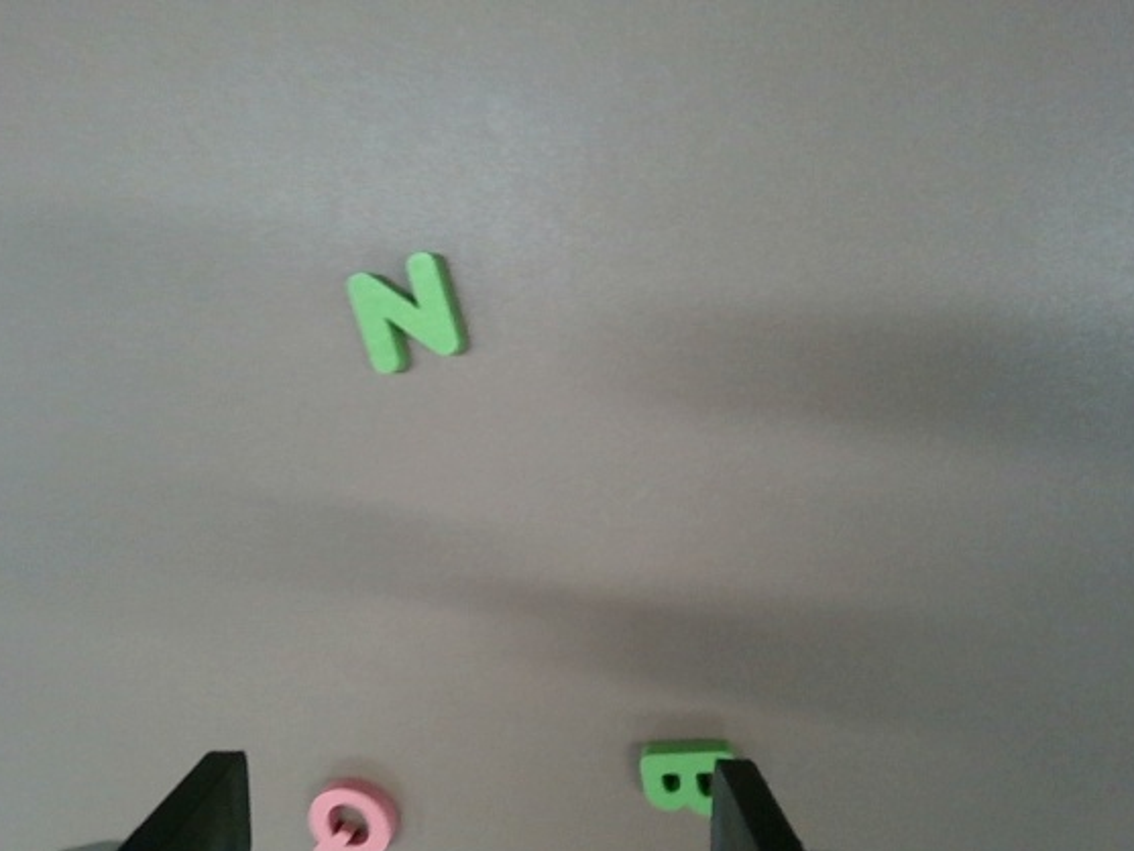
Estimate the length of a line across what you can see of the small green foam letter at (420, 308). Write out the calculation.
Physical size ≈ 3.1 cm
Opposite edges: (360, 327), (454, 298)
Size in pixels = sqrt((454 - 360)^2 + (327 - 298)^2) = 98 px
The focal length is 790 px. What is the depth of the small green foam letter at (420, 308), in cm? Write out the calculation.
Depth = focal length * physical size / size in pixels = 790 * 3.1 / 98 = 25.0 cm
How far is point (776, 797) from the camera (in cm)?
26.9
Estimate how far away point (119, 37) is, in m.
0.243
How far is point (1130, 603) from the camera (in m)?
0.230
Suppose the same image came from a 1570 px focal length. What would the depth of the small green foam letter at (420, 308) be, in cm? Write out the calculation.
Depth = focal length * physical size / size in pixels = 1570 * 3.1 / 98 = 49.7 cm
